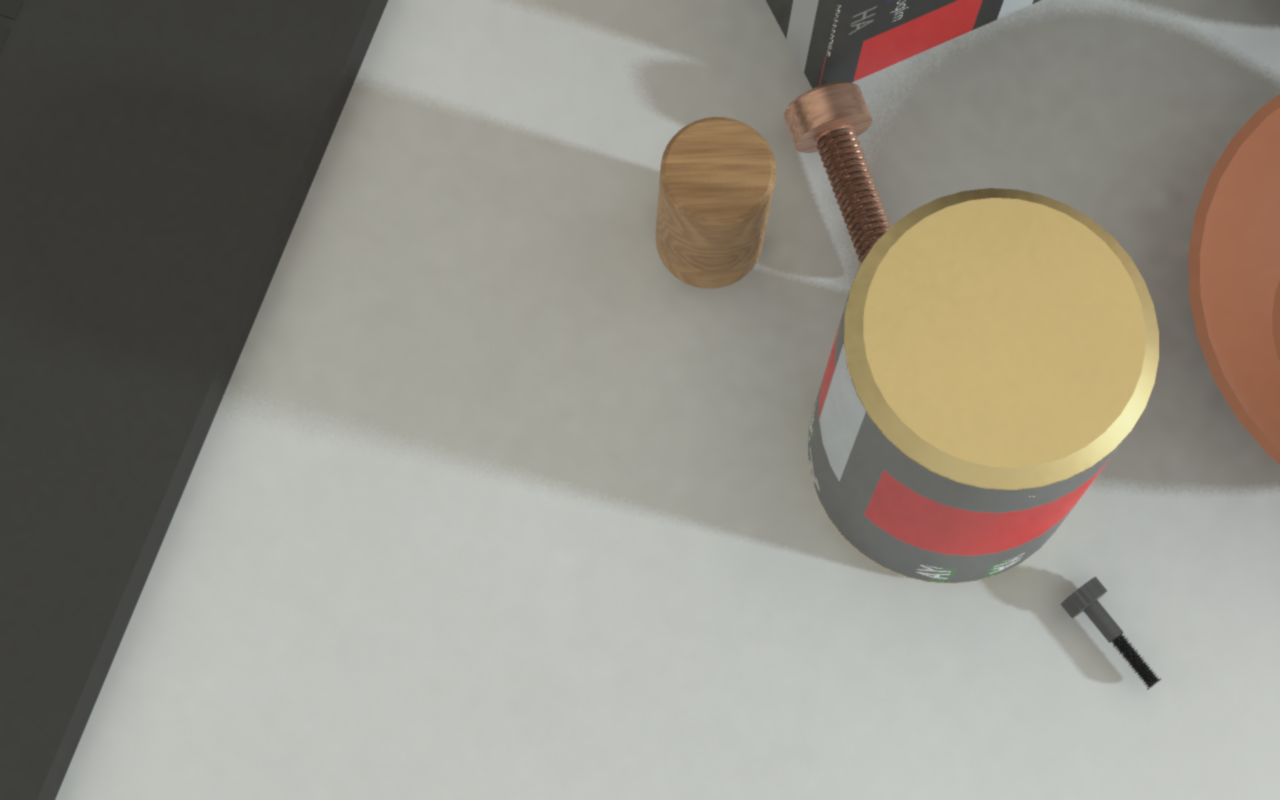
the bolt at (838, 147) range from camera (meters)	0.71
estimated 3D distance, the cylinder at (714, 201) to the can at (979, 383) (meters)	0.10
camera-to-point (1223, 134) distance (meters)	0.74
depth at point (887, 316) (meters)	0.60
